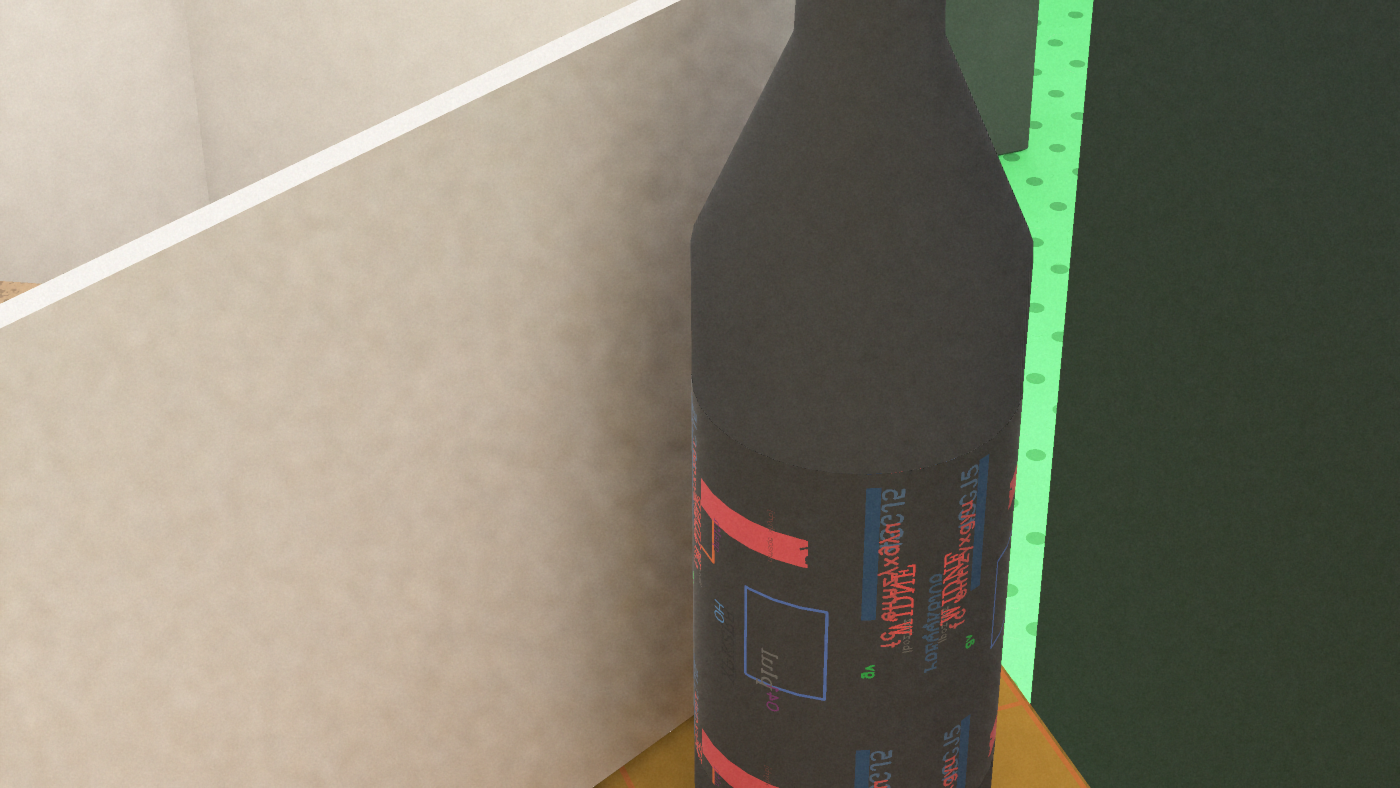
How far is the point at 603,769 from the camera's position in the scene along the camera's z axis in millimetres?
708

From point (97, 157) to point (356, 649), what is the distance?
0.276 meters

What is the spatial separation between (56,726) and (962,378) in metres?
0.204

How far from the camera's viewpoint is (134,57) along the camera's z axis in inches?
32.31

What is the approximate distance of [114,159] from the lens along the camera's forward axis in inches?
32.72

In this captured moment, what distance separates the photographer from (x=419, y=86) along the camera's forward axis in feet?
2.484

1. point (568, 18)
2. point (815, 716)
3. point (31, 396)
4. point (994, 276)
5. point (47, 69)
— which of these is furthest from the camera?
point (47, 69)

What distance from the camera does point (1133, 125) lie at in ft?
3.933

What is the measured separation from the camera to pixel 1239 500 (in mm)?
1178

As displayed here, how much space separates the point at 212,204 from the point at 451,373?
3.34 inches

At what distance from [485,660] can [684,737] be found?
0.096m

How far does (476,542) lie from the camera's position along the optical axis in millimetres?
627

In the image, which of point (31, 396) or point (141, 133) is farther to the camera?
point (141, 133)

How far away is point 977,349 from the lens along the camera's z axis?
56.6 cm

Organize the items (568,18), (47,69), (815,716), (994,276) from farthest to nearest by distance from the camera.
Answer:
(47,69) > (568,18) > (815,716) > (994,276)

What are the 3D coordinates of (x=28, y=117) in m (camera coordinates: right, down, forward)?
(-0.203, -0.084, 0.800)

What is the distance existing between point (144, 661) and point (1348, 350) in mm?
636

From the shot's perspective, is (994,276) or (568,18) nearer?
(994,276)

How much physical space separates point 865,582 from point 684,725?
153 mm

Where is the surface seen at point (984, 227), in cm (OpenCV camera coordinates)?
(6.0, -3.5, 56.0)

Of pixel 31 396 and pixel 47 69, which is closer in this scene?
pixel 31 396

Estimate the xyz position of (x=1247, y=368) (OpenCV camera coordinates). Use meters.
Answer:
(0.238, -0.011, 1.146)

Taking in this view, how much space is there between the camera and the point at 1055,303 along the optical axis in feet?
6.789
